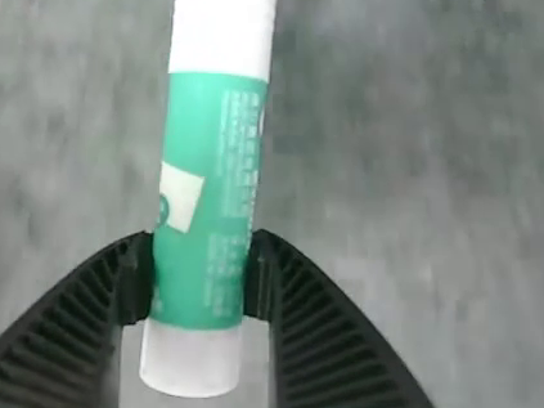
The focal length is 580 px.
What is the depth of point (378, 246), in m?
0.15
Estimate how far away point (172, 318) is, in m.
0.12
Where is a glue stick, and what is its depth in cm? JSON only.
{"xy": [215, 170], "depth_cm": 11.8}
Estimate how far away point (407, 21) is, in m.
0.14
